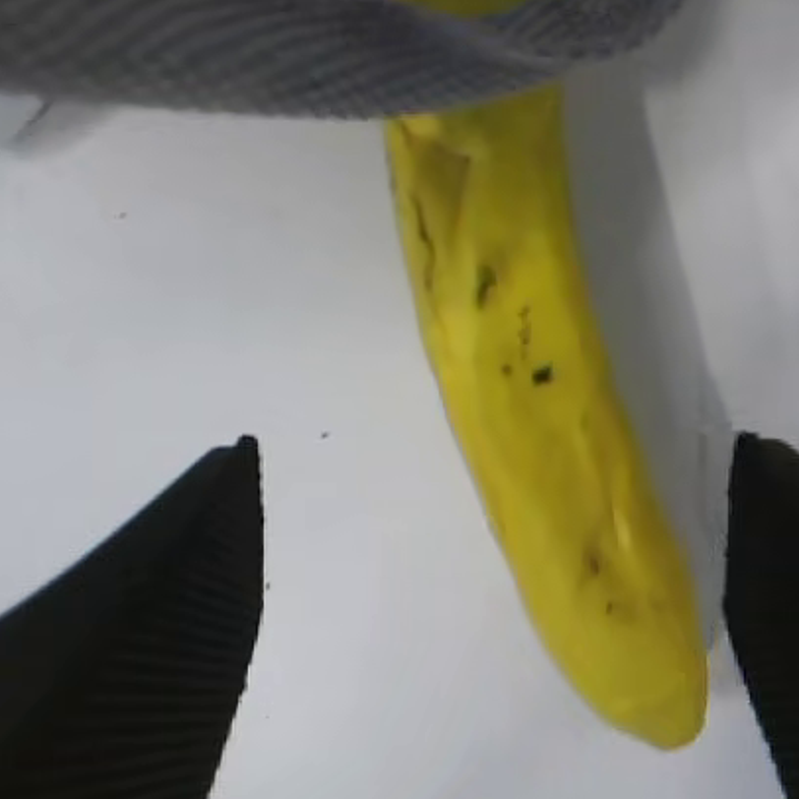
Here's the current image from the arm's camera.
**How much space is there between your fingertips and the banana located at (x=512, y=321)?**
It measures 5 cm.

